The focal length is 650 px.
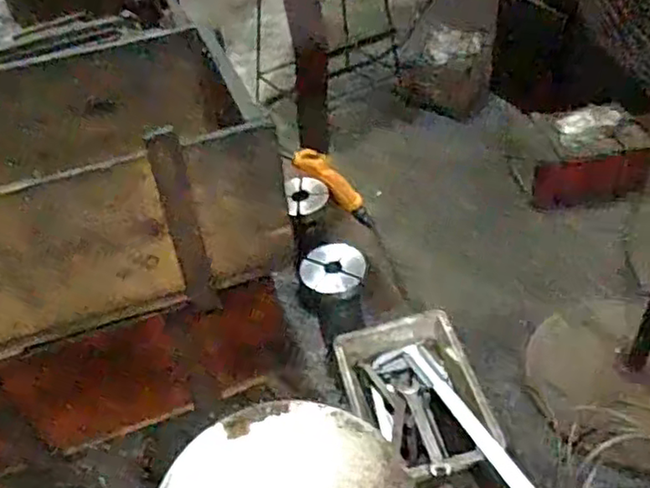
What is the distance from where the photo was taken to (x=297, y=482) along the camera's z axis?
477 millimetres

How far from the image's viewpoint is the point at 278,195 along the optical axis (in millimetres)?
560

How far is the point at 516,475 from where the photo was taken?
552mm

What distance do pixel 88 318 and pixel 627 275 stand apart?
5.005ft

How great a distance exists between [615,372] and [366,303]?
3.156 ft

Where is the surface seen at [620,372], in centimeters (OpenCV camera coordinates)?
(67.3, 29.3, 147.9)

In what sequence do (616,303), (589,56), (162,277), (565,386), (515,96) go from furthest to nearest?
(515,96) > (589,56) > (616,303) > (565,386) > (162,277)

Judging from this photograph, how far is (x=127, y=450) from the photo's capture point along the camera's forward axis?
2.194 feet

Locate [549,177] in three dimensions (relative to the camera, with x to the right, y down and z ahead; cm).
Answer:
(66.4, -19.7, 191.6)

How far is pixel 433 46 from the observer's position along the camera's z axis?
2.445m

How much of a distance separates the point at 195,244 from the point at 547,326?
1.353 metres

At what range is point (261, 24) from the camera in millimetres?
2750

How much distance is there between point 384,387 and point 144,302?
265 mm

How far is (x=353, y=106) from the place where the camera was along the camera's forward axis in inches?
93.55

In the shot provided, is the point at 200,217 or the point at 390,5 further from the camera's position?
the point at 390,5

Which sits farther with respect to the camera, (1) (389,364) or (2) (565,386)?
(2) (565,386)

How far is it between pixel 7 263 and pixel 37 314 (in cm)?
5.4

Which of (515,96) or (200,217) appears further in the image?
(515,96)

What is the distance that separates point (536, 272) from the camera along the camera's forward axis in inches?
75.25

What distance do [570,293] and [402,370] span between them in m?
1.294

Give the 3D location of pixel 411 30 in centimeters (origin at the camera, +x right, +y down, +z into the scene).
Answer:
(33.2, -81.7, 248.8)

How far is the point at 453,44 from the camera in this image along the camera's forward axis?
243.0cm

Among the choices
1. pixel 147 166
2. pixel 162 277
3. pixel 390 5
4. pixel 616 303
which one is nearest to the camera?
pixel 147 166
